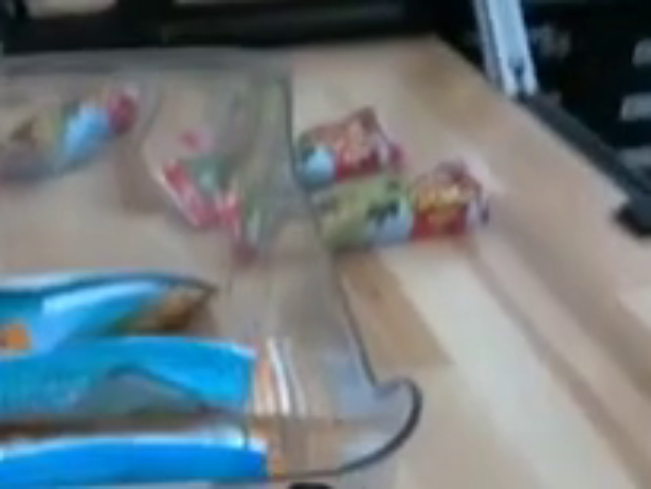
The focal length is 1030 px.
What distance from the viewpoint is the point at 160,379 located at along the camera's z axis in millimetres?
357

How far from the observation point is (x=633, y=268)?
51.0cm

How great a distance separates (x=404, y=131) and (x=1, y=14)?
0.920ft

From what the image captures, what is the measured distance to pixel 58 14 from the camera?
0.70 meters

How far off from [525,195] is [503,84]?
148mm

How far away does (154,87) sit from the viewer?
612 millimetres

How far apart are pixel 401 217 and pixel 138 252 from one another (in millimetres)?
126

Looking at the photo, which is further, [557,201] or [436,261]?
[557,201]

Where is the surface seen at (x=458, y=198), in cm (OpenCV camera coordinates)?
(6.0, -2.1, 52.5)

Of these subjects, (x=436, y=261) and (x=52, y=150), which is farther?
(x=52, y=150)

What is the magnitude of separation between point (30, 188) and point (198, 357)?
0.23m

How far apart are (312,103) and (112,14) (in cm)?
15.2

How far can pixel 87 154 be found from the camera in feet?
1.90

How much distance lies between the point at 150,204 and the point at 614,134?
1.473 feet

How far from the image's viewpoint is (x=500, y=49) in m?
0.70

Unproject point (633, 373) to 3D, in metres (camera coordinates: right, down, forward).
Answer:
(0.118, 0.052, 0.439)

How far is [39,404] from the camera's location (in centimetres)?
35.6

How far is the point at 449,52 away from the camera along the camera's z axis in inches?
29.42

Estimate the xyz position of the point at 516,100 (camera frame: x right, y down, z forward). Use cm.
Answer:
(10.9, -8.6, 67.9)

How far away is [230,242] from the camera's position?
0.49m
